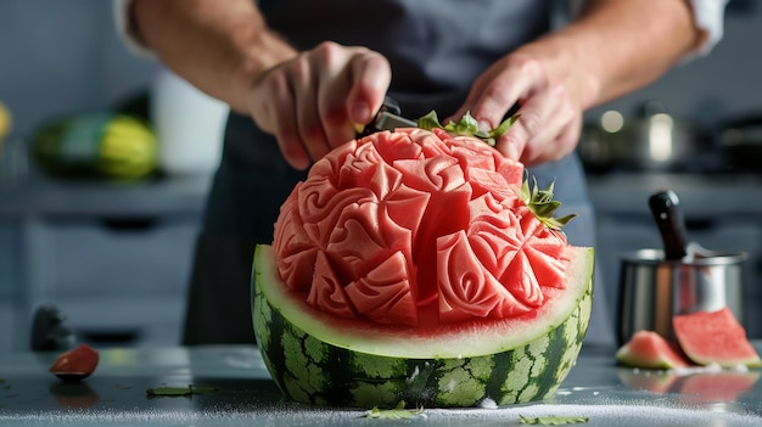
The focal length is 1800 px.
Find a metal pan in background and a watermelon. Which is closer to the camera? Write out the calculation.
Metal pan in background: pixel (676, 277), depth ≈ 160.9 cm
Watermelon: pixel (420, 279), depth ≈ 124.4 cm
Comparison: 124.4 < 160.9
Closer to the camera: watermelon
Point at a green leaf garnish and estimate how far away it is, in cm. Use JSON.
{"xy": [468, 127], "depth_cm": 131.3}
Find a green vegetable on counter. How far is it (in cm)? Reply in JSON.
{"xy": [179, 391], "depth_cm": 132.1}
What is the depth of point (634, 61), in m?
1.86
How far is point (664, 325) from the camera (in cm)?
160.4
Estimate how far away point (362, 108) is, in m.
1.38
